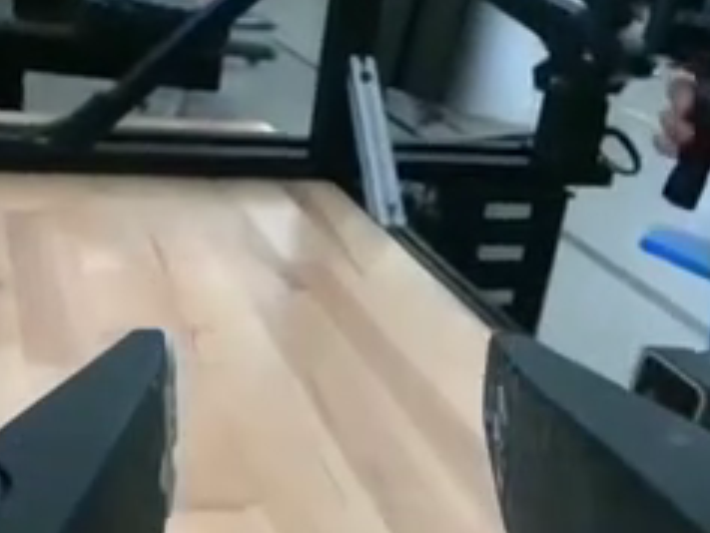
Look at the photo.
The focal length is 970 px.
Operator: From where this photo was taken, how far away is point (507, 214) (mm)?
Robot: 916 millimeters
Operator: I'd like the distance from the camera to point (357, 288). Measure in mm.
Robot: 622 millimeters
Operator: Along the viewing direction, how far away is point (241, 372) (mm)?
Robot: 499 millimeters
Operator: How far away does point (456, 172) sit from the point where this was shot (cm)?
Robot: 87.8 centimeters
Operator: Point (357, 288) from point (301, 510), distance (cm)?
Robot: 23.4 centimeters
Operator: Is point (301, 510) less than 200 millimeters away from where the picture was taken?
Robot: No
